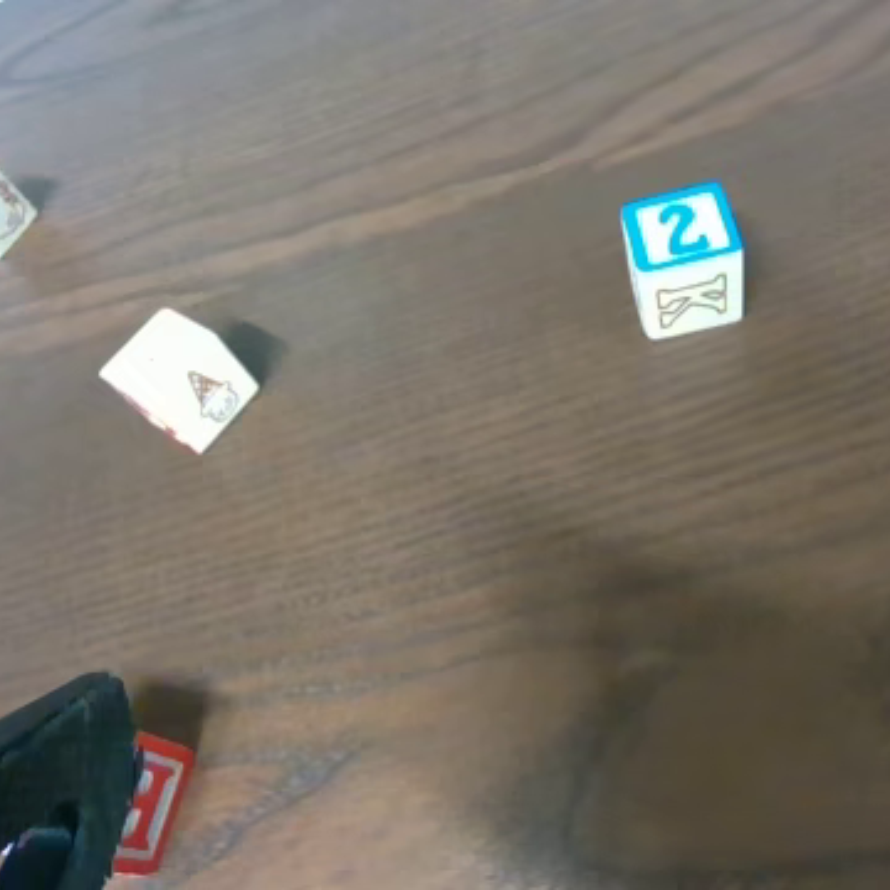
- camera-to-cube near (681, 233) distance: 223 millimeters.
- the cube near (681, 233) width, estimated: 30 millimeters.
